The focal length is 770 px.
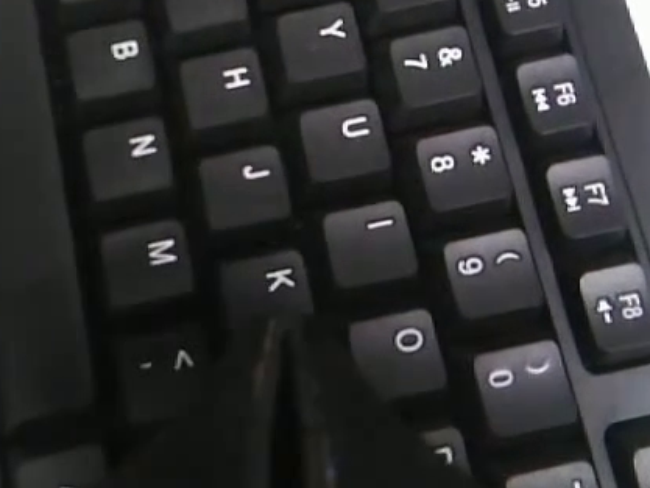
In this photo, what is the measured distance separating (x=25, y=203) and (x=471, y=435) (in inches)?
3.39

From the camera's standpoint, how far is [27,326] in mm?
130

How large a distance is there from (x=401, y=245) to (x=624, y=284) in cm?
3.8

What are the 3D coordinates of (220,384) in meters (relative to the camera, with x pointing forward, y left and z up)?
(0.093, 0.013, -0.017)

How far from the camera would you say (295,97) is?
0.138 m

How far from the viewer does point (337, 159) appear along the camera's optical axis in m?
0.135

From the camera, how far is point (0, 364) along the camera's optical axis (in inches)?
5.11

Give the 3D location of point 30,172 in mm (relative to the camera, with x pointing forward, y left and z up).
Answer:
(134, 52, 13)

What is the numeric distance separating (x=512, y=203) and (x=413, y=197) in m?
0.017

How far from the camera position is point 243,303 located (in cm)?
13.1

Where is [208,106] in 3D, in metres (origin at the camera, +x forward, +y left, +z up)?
(0.136, 0.021, 0.025)

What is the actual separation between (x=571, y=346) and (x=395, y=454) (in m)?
0.067

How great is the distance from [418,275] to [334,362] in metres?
0.039

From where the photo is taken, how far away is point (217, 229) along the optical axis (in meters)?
0.133

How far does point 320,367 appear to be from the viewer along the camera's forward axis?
0.098 m

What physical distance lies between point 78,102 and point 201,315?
0.147ft

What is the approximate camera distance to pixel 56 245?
0.132 m

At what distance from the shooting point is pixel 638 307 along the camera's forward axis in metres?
0.134
